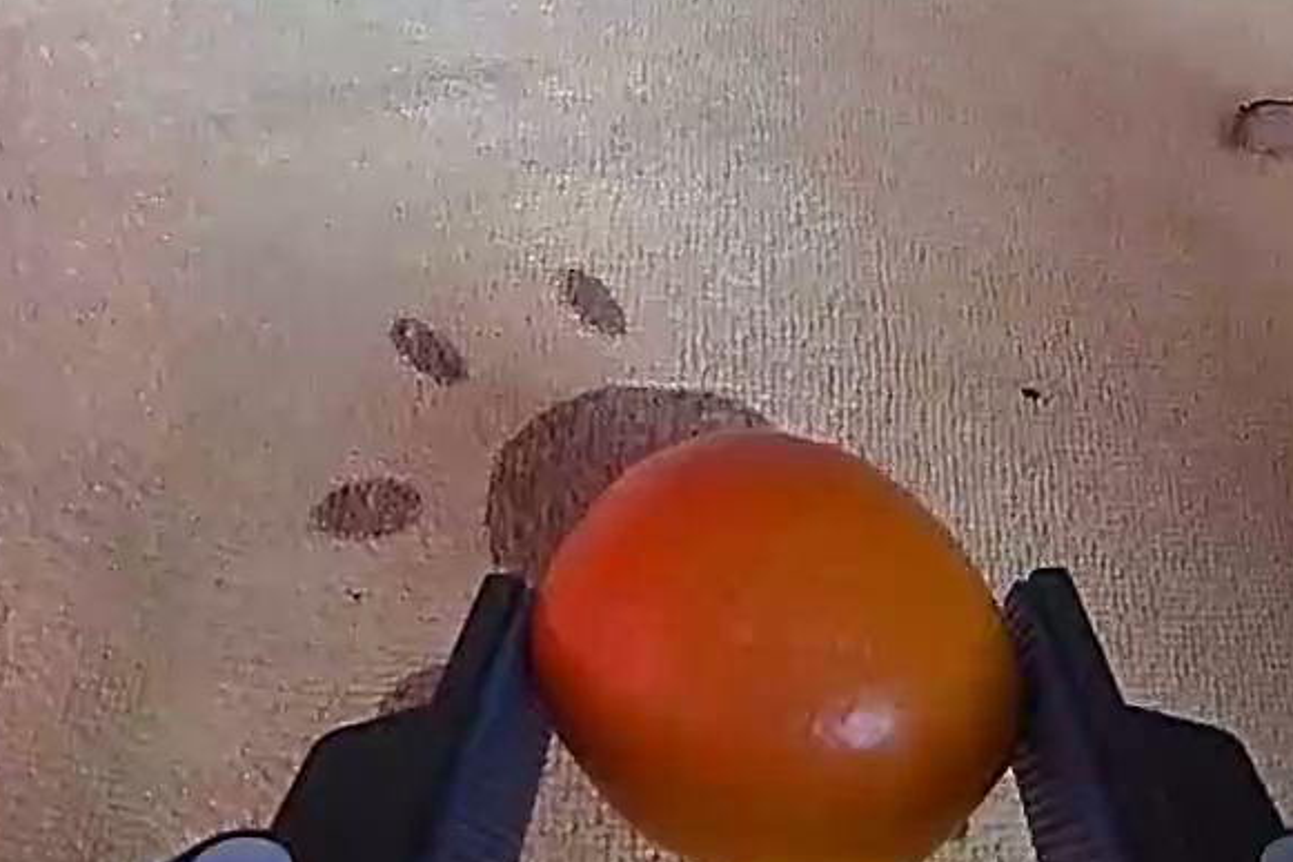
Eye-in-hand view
Tell me: the paw-print cloth at (38, 130) or the orange at (768, 653), which is nearer the camera? -> The orange
Is the orange at (768, 653)'s width under 60 mm? True or false? -> True
